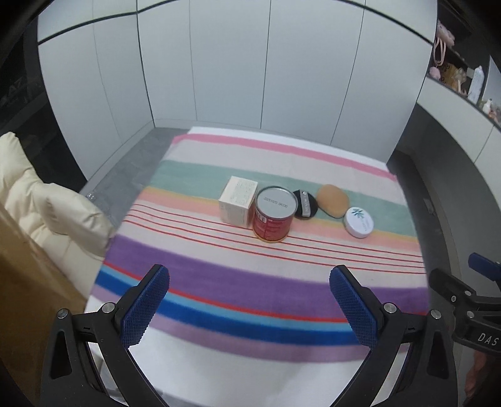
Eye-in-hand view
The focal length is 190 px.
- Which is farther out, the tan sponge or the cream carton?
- the tan sponge
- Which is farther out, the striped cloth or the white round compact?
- the white round compact
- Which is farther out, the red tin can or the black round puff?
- the black round puff
